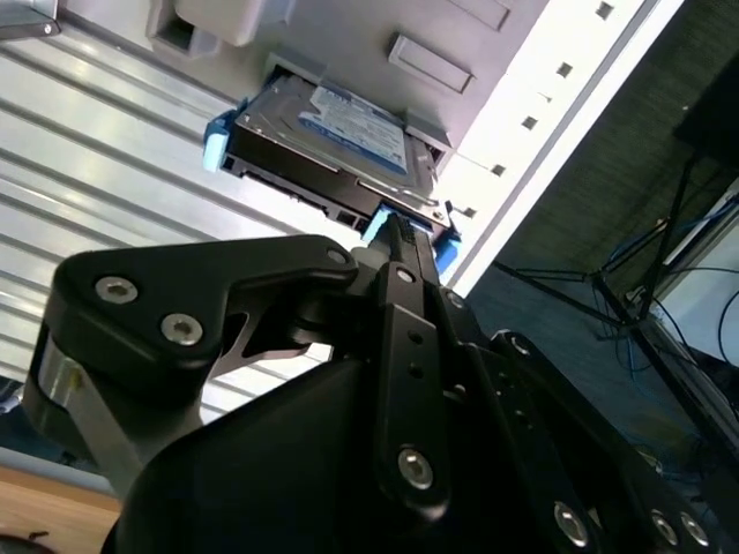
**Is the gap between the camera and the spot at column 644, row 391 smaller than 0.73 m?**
No

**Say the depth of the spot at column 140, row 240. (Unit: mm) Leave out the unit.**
387

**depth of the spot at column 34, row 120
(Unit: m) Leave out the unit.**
0.34

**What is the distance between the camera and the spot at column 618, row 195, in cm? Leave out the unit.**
121

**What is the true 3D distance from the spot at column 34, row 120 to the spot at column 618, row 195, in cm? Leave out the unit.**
127

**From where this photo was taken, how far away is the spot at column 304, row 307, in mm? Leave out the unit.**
108

